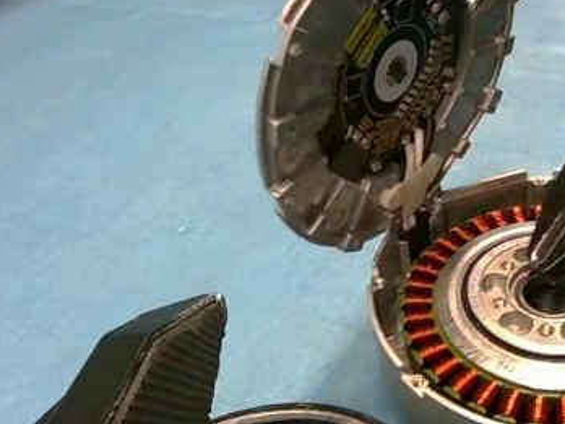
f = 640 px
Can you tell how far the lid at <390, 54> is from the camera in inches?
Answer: Somewhere near 5.6 inches.
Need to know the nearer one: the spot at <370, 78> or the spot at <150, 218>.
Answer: The spot at <370, 78> sits closer.
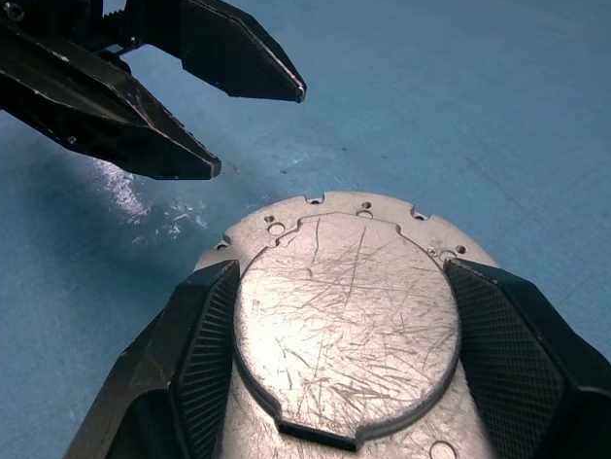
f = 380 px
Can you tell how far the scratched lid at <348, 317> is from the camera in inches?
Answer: Somewhere near 3.6 inches.
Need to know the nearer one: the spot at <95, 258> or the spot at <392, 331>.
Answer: The spot at <392, 331> sits closer.
